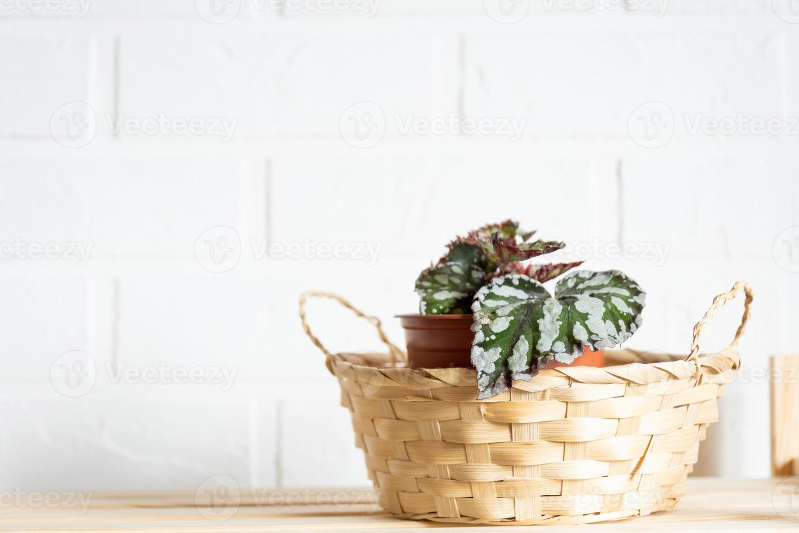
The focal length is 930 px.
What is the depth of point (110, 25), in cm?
76.8
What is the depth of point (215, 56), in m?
0.769
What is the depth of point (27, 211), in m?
0.762
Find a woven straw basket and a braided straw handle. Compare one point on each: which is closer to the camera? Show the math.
Woven straw basket: pixel (533, 432), depth ≈ 50.9 cm
Braided straw handle: pixel (347, 304), depth ≈ 61.6 cm
Comparison: 50.9 < 61.6
Closer: woven straw basket
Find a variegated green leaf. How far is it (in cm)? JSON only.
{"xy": [548, 323], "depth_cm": 49.9}
